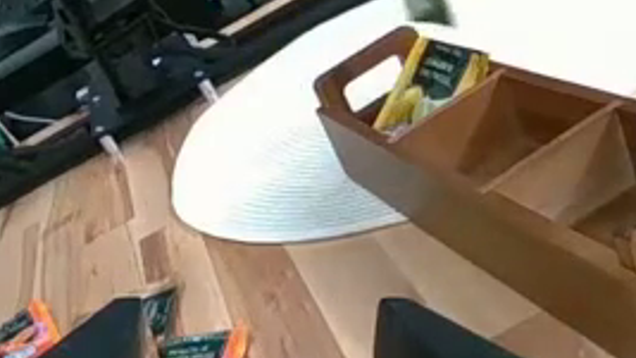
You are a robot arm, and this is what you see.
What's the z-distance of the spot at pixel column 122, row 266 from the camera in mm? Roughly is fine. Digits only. 513
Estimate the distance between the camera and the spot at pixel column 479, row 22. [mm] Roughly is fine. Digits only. 592
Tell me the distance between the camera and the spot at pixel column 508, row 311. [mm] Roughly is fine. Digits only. 336
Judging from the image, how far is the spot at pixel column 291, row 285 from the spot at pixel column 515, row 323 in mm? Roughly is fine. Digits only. 127
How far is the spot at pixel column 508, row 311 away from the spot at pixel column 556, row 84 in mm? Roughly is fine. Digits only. 109
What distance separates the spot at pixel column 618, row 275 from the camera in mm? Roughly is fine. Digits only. 260
